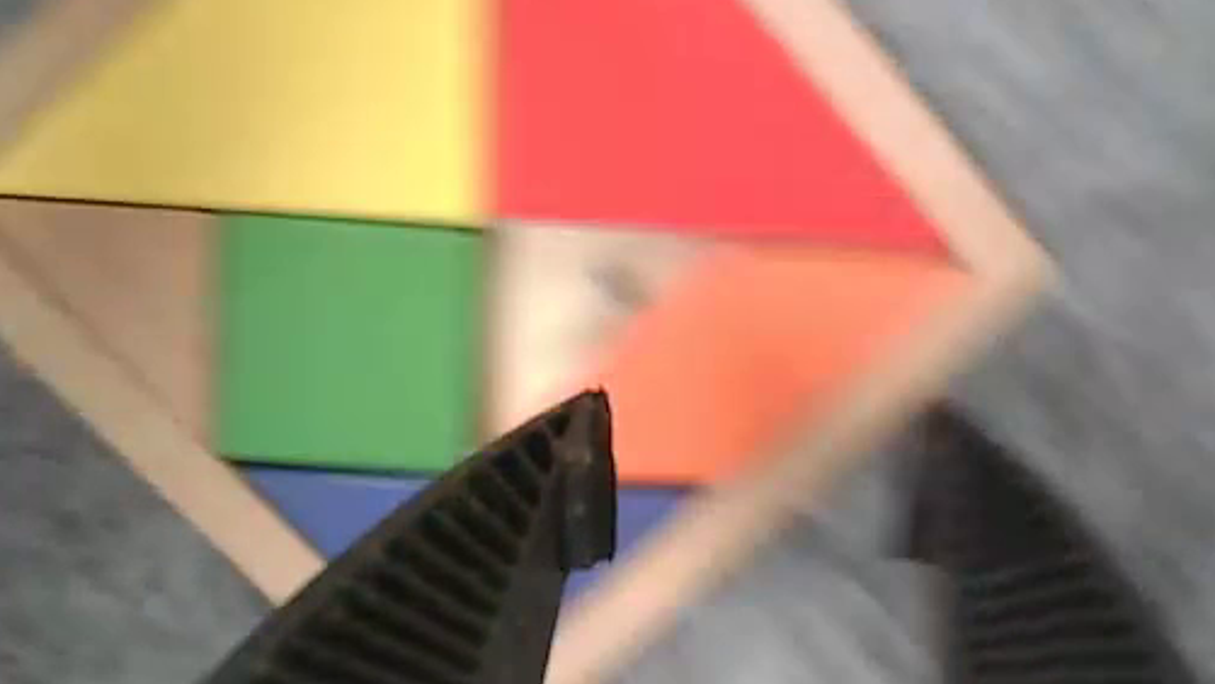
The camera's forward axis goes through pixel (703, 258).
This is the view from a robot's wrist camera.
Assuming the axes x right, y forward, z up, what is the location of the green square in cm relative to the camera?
[-5.0, 15.7, -0.9]
